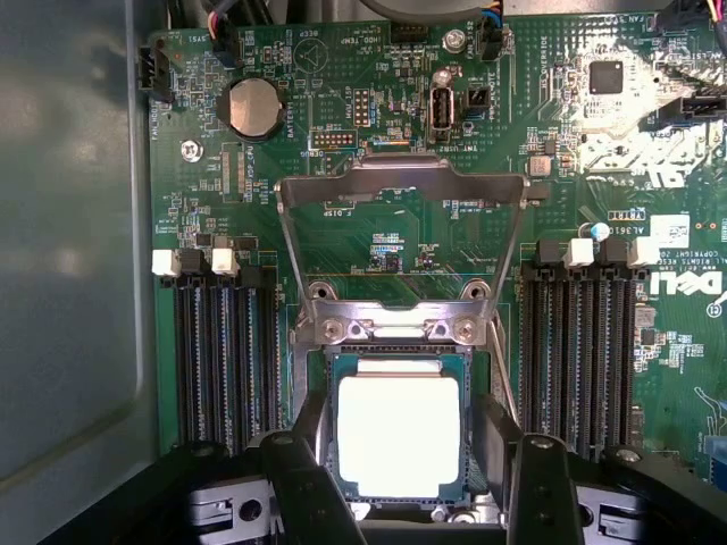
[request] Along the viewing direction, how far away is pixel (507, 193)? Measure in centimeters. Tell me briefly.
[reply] Depth: 10.7 cm.
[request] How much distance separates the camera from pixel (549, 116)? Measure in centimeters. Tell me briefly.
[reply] Estimated at 15.3 cm.
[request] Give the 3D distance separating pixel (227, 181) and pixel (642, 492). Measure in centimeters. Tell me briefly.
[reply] Looks like 15.0 cm.
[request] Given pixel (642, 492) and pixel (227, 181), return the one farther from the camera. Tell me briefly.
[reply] Pixel (227, 181), I'd say.
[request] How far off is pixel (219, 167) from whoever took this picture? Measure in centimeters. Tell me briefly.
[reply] Maybe 16.1 cm.
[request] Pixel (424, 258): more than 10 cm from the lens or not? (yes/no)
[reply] Yes
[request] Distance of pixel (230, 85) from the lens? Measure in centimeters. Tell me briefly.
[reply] Around 15.5 cm.
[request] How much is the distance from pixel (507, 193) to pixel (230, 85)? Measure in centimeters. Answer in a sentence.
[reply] They're about 10.5 cm apart.
